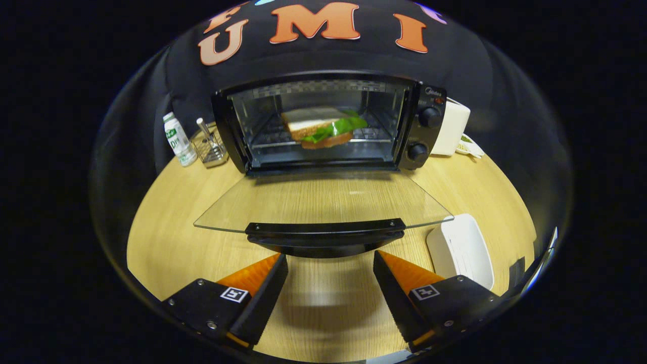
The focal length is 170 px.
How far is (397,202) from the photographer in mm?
247

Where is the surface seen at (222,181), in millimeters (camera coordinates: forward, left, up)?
(304, 227, 17)

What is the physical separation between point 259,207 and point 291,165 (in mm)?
96

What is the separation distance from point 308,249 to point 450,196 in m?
0.277

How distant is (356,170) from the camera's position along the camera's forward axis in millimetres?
274

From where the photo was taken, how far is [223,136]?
21.2 cm

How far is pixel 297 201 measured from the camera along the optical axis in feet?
0.844

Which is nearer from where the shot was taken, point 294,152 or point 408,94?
point 408,94

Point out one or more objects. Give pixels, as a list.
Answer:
- door handle (325, 230)
- sandwich (323, 126)
- white dish (462, 249)
- bottle (179, 139)
- small holder (210, 146)

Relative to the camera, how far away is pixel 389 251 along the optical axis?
0.624 feet

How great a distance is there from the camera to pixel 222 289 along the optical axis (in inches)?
2.54

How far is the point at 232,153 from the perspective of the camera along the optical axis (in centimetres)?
24.1

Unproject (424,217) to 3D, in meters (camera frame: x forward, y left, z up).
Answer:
(0.221, -0.148, -0.050)

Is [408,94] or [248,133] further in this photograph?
[248,133]

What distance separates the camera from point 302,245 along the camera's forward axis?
0.125 m

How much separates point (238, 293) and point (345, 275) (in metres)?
0.137

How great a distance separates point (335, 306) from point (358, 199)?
17.9cm

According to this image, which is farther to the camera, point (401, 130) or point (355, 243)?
point (401, 130)
